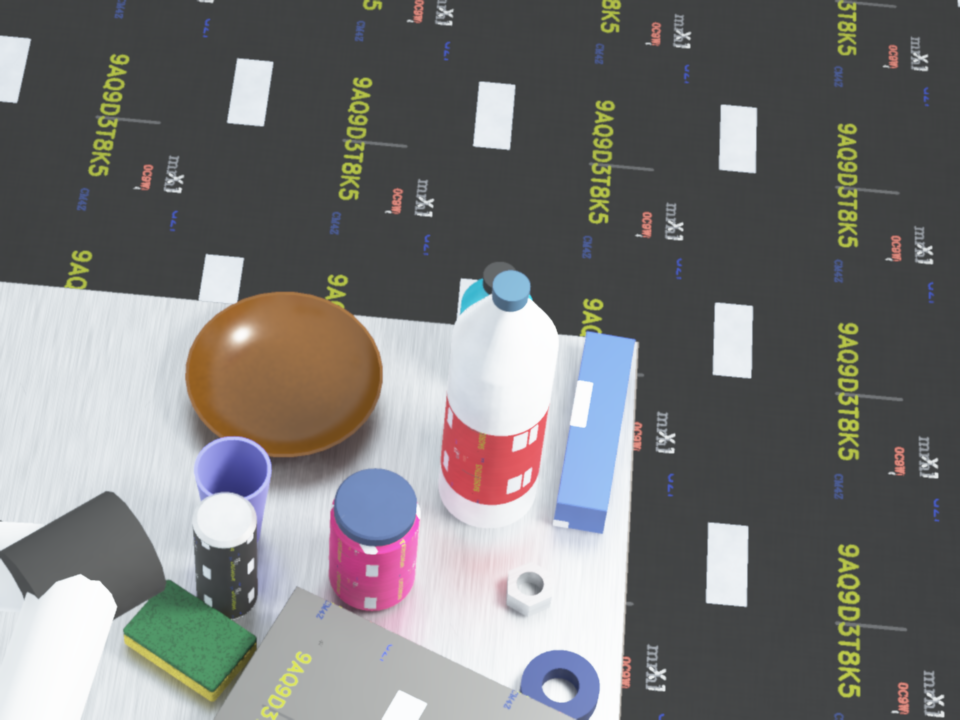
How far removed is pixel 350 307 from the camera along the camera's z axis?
3.580 m

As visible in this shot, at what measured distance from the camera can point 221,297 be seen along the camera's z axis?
357.7 cm

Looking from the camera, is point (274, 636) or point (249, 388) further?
point (249, 388)

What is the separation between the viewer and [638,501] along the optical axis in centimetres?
344.1

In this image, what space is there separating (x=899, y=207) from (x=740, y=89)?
289 millimetres

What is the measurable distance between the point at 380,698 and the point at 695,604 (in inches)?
46.17

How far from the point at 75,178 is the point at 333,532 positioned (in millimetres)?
1512

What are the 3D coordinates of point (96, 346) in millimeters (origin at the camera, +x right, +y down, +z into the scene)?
(-352, -12, 2484)

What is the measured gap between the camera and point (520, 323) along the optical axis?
2184 millimetres

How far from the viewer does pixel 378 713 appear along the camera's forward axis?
2.237m

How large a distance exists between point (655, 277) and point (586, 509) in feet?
4.244

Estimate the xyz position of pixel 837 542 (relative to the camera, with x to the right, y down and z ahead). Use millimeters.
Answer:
(452, 231, 3425)

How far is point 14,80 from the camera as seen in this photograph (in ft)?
12.330

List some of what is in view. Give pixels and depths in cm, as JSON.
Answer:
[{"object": "bowl", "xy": [284, 373], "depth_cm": 247.5}, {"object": "box", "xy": [594, 433], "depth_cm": 241.5}]

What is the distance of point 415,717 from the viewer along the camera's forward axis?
2.237m

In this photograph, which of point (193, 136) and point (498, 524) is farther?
point (193, 136)

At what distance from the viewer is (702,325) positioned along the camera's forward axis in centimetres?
359.8
